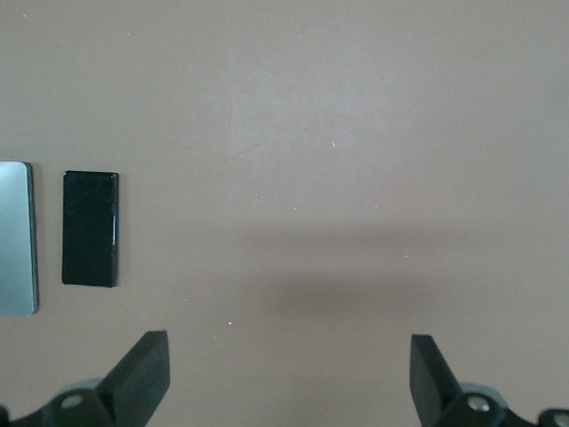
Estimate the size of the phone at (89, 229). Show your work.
True size ≈ 15.6 cm
Endpoints: (89, 284), (90, 172)
Size in pixels = sqrt((90 - 89)^2 + (284 - 172)^2) = 112 px
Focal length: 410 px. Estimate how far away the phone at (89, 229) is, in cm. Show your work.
Distance from the camera = focal length * true size / size in pixels = 410 * 15.6 / 112 = 57.1 cm
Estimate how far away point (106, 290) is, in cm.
57.0
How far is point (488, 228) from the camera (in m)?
0.558
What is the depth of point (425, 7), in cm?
53.4
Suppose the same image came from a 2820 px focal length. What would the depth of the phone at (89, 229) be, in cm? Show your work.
Distance from the camera = focal length * true size / size in pixels = 2820 * 15.6 / 112 = 392.8 cm
